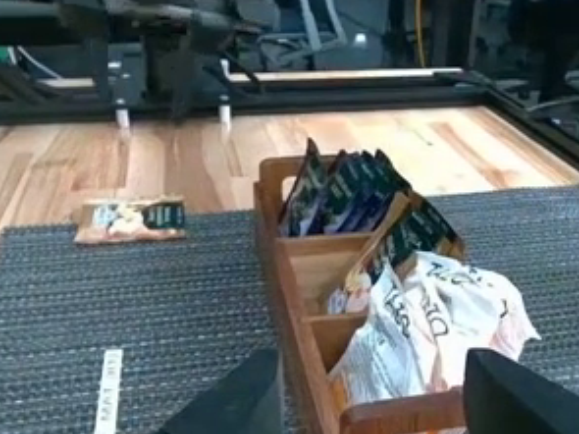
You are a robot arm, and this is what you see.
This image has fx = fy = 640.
* **point x=48, y=431 distance to camera:** 294 millimeters
* **point x=550, y=40 distance to camera:** 2125 millimeters
* **point x=495, y=346 distance to camera:** 234 millimeters
* **point x=183, y=148 distance to camera:** 635 millimeters
* **point x=116, y=146 distance to camera:** 641 millimeters
* **point x=360, y=211 distance to camera:** 373 millimeters
* **point x=116, y=146 / point x=550, y=40 distance:** 1887 millimeters
* **depth to point x=552, y=59:** 2143 millimeters
